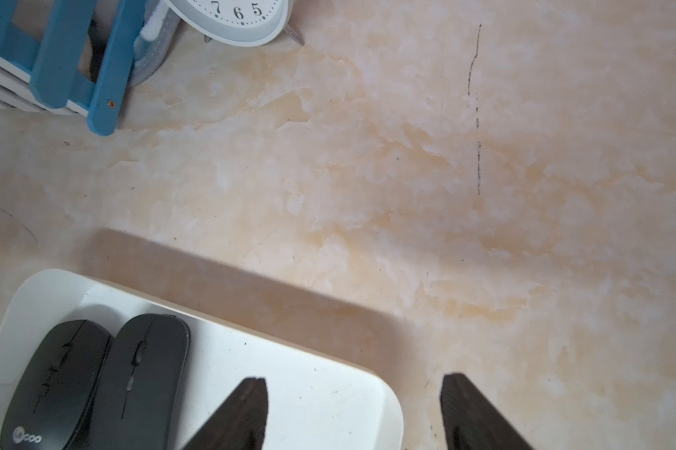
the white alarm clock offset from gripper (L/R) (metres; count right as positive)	-0.090
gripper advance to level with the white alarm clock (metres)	0.218
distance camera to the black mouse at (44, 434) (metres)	0.190
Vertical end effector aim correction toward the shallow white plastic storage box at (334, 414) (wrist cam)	down
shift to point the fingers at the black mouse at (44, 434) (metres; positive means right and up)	-0.201, -0.107
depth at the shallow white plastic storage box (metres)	0.212
